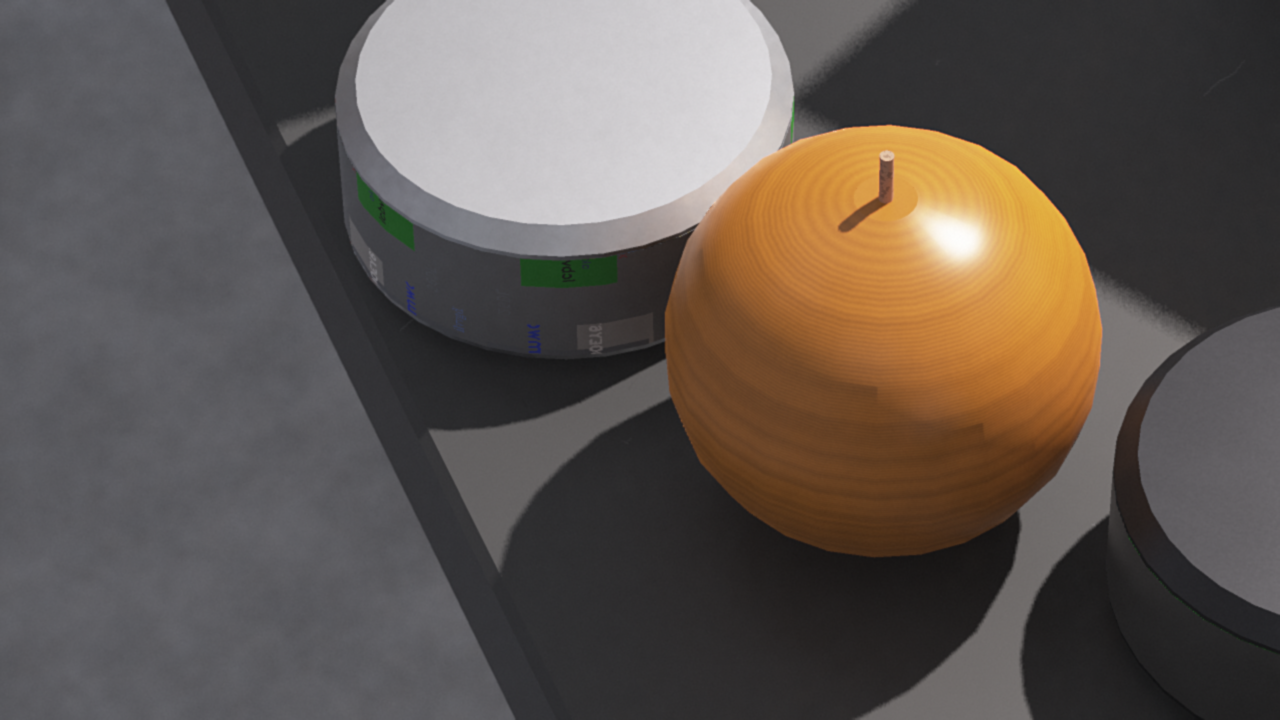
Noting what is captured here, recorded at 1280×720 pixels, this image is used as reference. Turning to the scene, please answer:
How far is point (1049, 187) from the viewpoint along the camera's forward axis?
1.004 m

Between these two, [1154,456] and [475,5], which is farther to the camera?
[475,5]

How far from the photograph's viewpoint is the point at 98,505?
7.158 ft

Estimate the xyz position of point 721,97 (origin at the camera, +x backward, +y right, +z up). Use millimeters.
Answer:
(-972, 15, 48)

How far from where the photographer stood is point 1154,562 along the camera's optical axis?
89.7 cm

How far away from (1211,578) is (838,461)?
0.217ft

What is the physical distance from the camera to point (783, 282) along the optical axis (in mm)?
897

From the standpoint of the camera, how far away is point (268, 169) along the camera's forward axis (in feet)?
3.378

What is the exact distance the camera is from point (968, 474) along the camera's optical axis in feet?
2.956

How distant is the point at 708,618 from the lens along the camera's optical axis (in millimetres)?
932

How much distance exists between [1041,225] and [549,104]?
0.353 feet

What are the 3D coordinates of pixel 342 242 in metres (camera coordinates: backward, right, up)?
(-0.997, -0.056, 0.022)

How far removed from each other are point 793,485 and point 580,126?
0.318 feet

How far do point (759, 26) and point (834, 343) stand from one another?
0.111 m

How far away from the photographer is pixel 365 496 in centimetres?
218.3

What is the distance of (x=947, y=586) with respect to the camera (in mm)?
936

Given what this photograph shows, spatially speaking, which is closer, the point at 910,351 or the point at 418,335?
the point at 910,351

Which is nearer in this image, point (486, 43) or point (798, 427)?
point (798, 427)

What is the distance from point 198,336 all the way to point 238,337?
0.017 m

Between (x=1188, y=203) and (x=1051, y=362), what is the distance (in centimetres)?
10.8

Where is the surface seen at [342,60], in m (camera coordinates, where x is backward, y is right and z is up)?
(-1.031, -0.058, 0.058)
